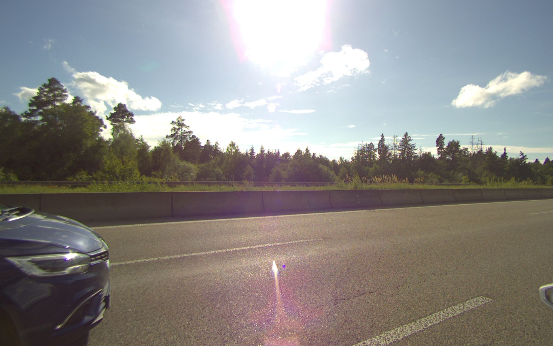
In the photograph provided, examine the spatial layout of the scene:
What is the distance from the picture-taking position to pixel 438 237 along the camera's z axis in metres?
6.95

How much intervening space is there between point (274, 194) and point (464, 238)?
22.6 ft

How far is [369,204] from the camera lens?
14304mm

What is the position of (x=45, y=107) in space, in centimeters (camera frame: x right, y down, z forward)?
(-4079, -1129, 4971)

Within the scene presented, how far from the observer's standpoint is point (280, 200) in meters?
12.0

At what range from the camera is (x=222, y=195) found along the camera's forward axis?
10726 mm

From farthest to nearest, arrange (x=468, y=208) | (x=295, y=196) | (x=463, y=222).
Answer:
(x=468, y=208), (x=295, y=196), (x=463, y=222)

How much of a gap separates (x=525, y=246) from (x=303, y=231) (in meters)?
4.91

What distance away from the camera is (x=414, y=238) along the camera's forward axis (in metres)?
6.86

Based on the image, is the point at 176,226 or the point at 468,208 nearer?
the point at 176,226

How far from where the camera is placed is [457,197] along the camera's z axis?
741 inches

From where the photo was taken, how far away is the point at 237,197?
11.0 meters

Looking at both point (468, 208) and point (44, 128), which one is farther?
point (44, 128)

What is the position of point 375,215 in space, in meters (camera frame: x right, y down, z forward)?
(3.59, 1.43, 10.52)

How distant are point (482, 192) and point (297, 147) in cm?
5964

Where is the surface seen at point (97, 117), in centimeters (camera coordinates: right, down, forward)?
(-3590, -1090, 5613)

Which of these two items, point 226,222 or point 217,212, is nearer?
point 226,222

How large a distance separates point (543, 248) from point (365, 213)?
5.44 metres

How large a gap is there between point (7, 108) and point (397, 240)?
208ft

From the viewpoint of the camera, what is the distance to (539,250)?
595 centimetres

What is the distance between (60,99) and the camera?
171 ft

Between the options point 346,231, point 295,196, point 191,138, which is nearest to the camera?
point 346,231

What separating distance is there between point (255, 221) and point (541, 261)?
253 inches
